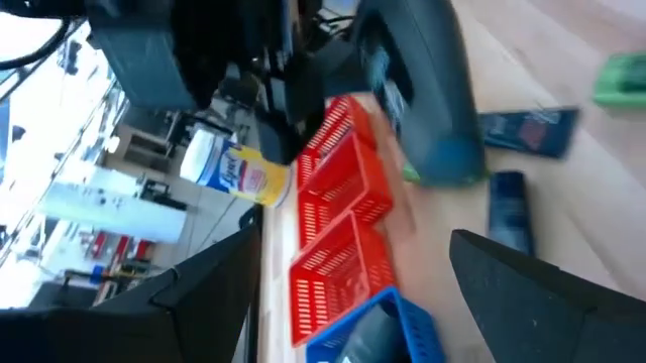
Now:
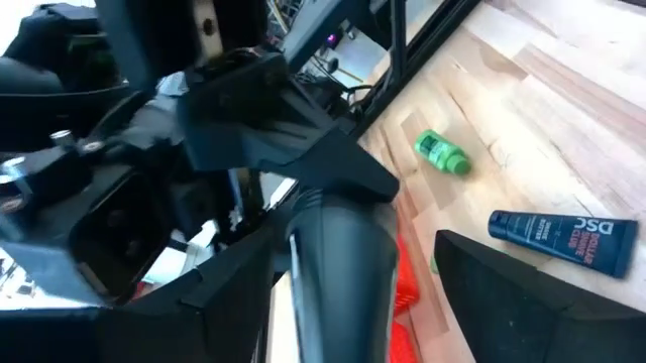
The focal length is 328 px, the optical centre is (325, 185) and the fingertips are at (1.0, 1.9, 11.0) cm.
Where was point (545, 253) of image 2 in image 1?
[499, 147]
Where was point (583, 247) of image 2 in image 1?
[532, 137]
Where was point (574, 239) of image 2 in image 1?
[526, 131]
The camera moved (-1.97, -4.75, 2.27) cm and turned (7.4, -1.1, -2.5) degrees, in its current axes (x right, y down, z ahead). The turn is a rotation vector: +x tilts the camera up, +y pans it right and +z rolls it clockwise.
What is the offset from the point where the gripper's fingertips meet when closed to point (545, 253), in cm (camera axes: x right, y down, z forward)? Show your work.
Same point in image 1: (499, 147)
Lens distortion: small
Without the rotation = (499, 147) rotated by (-7.4, 1.1, 2.5) degrees = (507, 197)
Shift in y = 197 - 253 = -56 px
Pixels from centre = 197 - 185 = 12 px
Depth = (focal length * move down - pixels from centre * move ahead) / shift = (328 * (-4.75) - 12 * 2.27) / (-56) = (-1558 - 27.24) / (-56) = -1585.24 / (-56) = 28.3 cm
Right of the camera ≈ 19.2 cm
Down from the camera ≈ 6.0 cm
Offset = (right, down, depth) - fingertips = (19.2, 6.0, 28.3) - (1.0, 1.9, 11.0) = (18.2, 4.1, 17.3) cm
Between the fingers? no
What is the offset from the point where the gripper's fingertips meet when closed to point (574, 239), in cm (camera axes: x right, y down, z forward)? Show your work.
Same point in image 1: (526, 131)
Lens distortion: small
Without the rotation = (526, 131) rotated by (-7.4, 1.1, 2.5) degrees = (534, 182)
Shift in y = 182 - 239 = -57 px
Pixels from centre = 182 - 185 = -3 px
Depth = (focal length * move down - pixels from centre * move ahead) / shift = (328 * (-4.75) - (-3) * 2.27) / (-57) = (-1558 - (-6.81)) / (-57) = -1551.19 / (-57) = 27.2 cm
Right of the camera ≈ 21.0 cm
Down from the camera ≈ 4.6 cm
Offset = (right, down, depth) - fingertips = (21.0, 4.6, 27.2) - (1.0, 1.9, 11.0) = (20.0, 2.7, 16.2) cm
Between the fingers? no
